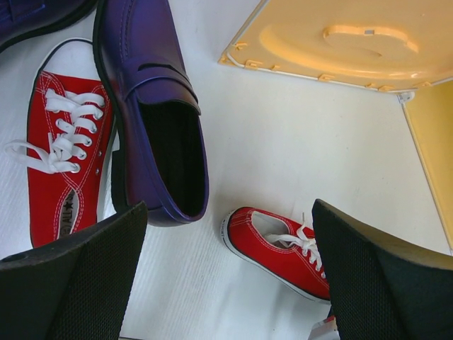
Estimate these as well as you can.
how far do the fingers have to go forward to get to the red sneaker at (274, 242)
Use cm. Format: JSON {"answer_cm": 8.1}
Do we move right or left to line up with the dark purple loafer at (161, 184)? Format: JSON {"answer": "left"}
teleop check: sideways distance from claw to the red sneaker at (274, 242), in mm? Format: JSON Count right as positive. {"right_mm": 60}
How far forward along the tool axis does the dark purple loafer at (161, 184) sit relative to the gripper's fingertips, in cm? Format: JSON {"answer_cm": 7.2}
